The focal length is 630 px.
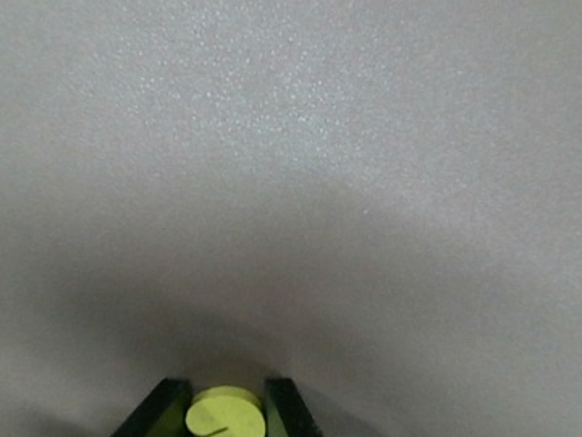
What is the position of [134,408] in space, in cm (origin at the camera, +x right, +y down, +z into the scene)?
(-3.9, 4.7, 15.8)

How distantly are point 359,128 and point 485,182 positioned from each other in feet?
0.112

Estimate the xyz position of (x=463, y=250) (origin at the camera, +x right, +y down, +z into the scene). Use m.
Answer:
(0.043, 0.008, 0.159)

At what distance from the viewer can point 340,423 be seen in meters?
0.161

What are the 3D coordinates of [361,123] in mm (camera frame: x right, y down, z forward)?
(17, -24, 155)

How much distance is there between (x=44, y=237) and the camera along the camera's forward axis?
15.4 cm

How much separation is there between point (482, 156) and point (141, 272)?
9.0 cm

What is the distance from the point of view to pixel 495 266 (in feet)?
0.523

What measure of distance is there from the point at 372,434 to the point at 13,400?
9.0 centimetres

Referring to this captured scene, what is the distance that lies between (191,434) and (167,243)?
0.046 meters

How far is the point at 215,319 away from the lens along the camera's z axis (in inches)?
6.20

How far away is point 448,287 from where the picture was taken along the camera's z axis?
0.159 m

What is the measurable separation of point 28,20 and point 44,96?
0.064 ft

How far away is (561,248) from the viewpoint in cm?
16.0

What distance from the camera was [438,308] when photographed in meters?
0.160

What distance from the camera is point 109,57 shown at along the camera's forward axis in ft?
0.497

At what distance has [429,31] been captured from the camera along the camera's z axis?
154 millimetres

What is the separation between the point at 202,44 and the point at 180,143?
2.5 cm
